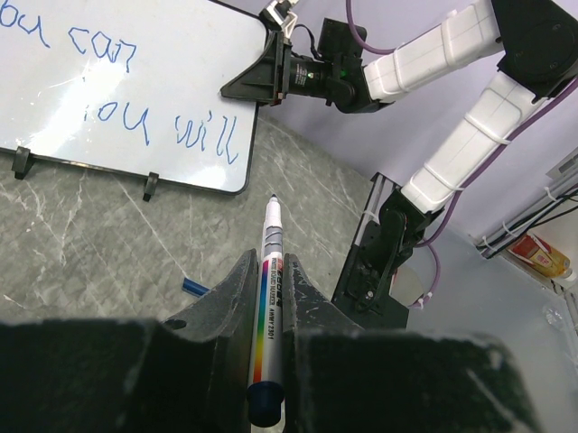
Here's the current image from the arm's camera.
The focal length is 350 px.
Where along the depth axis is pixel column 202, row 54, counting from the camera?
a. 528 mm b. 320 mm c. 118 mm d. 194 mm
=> a.
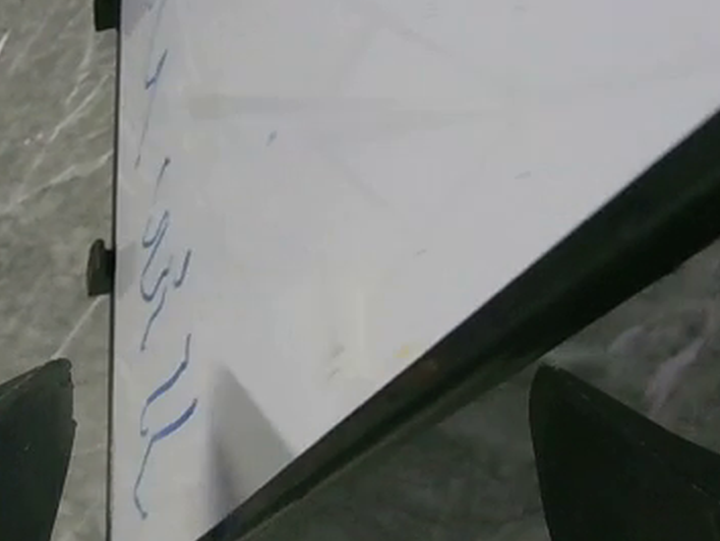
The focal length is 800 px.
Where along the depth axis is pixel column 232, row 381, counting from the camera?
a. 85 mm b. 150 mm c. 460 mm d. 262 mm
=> b.
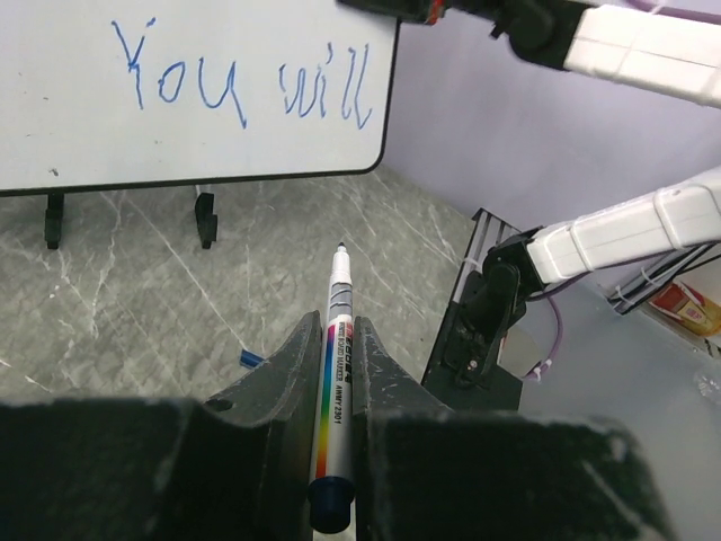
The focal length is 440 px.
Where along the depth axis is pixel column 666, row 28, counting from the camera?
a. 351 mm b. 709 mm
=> a.
